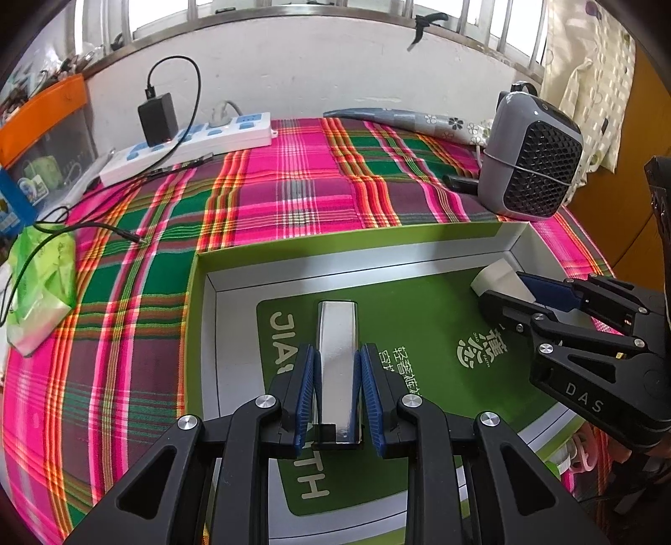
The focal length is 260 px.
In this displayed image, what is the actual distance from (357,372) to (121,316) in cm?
16.0

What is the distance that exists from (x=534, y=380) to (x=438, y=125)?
14.47 inches

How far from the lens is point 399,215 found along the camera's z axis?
20.4 cm

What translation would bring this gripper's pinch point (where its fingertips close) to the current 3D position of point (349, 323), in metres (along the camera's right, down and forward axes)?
(0.008, -0.015, 0.001)

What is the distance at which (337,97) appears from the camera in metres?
0.42

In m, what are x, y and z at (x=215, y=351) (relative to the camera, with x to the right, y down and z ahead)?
(-0.064, 0.036, 0.125)

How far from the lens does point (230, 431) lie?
6.1 cm

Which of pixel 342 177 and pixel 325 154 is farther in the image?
pixel 325 154

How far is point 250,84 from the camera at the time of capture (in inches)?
14.10

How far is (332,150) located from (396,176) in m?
0.09

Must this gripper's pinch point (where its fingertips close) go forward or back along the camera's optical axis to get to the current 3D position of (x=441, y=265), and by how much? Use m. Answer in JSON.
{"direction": "forward", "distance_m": 0.039}

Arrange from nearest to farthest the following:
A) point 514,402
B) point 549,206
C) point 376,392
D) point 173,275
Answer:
1. point 376,392
2. point 514,402
3. point 173,275
4. point 549,206

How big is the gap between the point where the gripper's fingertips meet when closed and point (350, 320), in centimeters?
1.9

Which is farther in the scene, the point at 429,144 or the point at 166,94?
the point at 429,144

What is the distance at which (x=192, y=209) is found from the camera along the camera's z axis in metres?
0.19

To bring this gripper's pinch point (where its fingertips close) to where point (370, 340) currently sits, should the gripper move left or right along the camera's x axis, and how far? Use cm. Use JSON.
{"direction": "right", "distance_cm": 2.0}

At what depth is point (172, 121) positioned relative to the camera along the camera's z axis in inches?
9.50

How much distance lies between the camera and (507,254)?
0.607 feet

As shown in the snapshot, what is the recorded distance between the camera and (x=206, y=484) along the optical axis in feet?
0.17

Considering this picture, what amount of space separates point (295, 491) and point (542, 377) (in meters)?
0.12

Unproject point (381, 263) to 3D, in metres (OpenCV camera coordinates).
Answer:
(0.029, -0.014, 0.159)

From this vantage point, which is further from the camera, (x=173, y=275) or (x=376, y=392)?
(x=173, y=275)

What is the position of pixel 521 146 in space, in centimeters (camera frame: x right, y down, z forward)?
(15.7, -11.7, 15.2)

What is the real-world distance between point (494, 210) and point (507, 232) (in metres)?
0.06

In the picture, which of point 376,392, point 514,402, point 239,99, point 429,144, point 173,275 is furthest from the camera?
point 239,99

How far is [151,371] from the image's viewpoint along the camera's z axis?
0.379 feet

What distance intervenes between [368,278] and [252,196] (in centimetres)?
12.2
